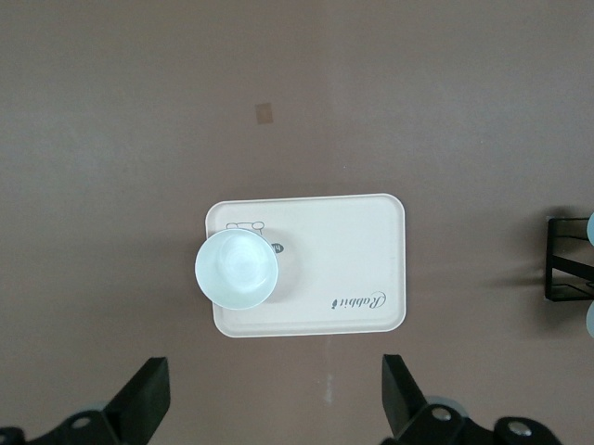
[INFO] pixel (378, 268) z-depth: 22.3 in.
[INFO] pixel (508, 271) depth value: 22.2 in.
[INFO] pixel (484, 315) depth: 22.6 in.
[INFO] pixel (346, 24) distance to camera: 20.5 in.
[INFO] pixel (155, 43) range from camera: 20.9 in.
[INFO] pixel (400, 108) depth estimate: 21.1 in.
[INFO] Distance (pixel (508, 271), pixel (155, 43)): 25.4 in.
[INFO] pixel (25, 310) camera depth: 23.3 in.
